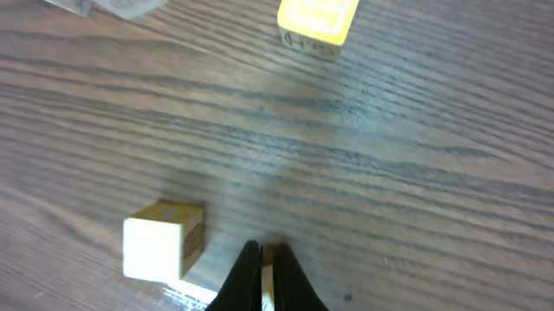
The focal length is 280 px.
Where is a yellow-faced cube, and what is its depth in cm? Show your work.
Pixel: (162, 228)
Endpoints: (124, 241), (202, 241)
Size in the image = 202 - 124 = 78 px
Real size: about 4.1 cm
Depth = focal length * real size / size in the image = 280 * 4.1 / 78 = 14.7 cm
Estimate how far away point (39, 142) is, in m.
0.174
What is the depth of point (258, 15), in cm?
15.1
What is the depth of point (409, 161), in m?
0.149
